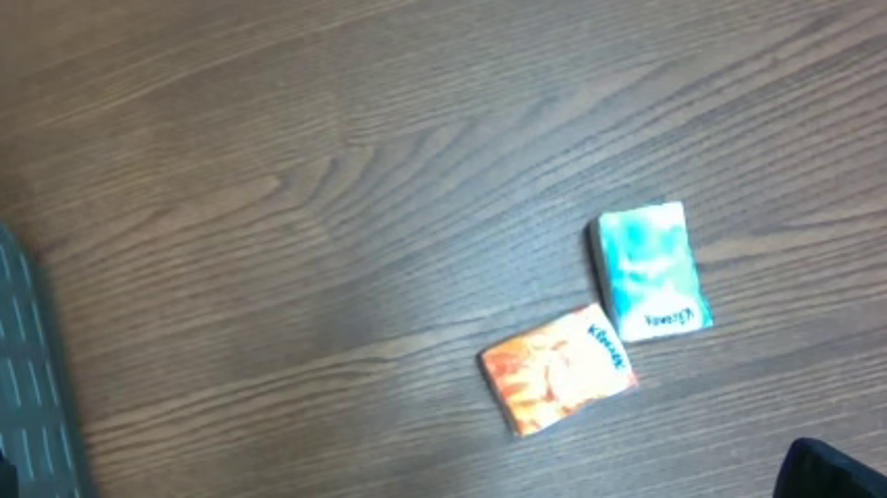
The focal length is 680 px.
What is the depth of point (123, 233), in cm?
44.4
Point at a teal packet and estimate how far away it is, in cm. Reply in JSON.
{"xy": [657, 306], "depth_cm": 37.5}
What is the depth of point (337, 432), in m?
0.410
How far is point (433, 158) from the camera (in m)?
0.433
